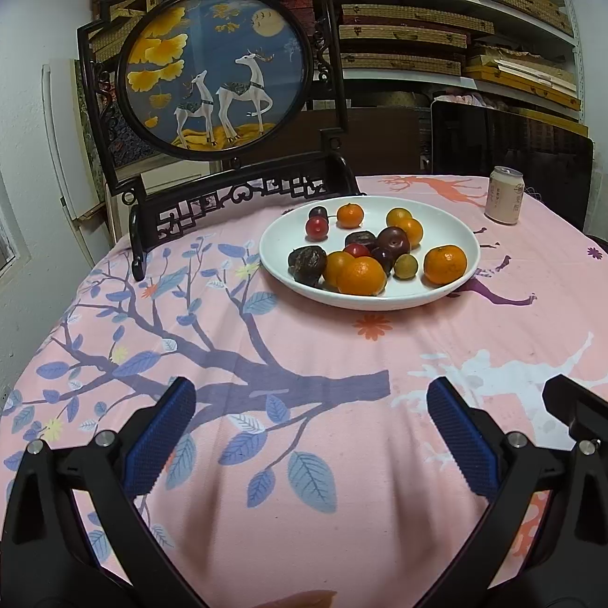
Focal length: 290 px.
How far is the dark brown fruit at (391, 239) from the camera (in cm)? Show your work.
Actual size ≈ 3.6 cm
Endpoints: (382, 230), (406, 253)
Apparent size = √((406 − 382)² + (253 − 230)²) = 33 px
Depth = focal length × actual size ÷ apparent size = 290 × 3.6 ÷ 33 = 31.6 cm
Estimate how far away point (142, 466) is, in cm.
6.3
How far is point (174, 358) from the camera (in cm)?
23.9
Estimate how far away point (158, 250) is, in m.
0.414
